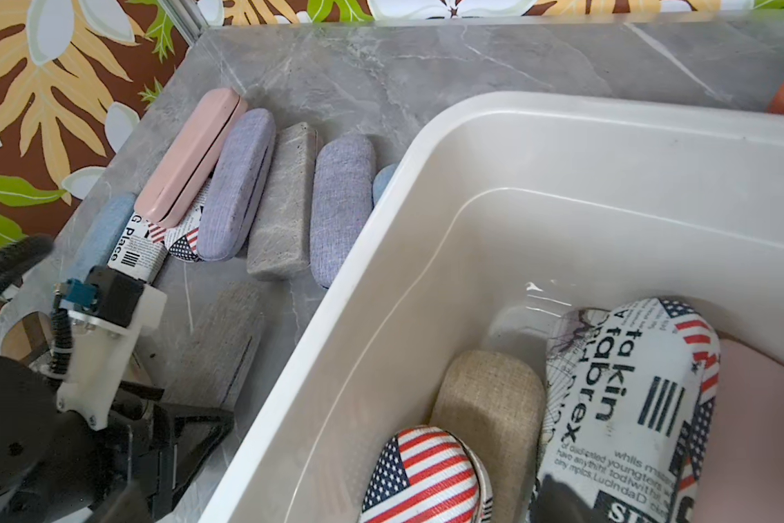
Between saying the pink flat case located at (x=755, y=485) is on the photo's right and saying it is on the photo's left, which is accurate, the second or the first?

the first

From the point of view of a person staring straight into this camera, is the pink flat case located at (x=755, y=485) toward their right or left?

left

